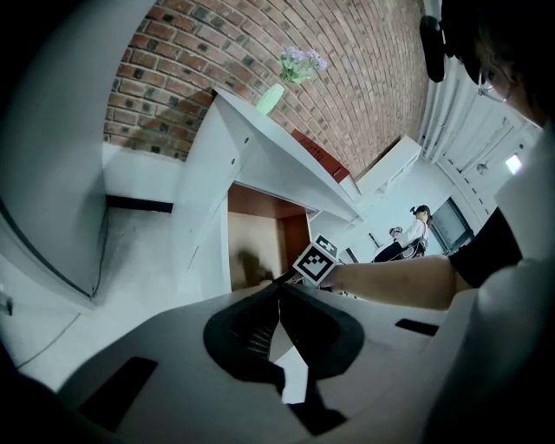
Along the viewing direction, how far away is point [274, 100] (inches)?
14.7

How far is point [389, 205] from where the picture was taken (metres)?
2.184

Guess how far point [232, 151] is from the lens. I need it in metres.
0.172

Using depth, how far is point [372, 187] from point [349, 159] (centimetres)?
55.7

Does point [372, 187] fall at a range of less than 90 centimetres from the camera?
no

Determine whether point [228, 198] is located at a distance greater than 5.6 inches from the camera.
yes

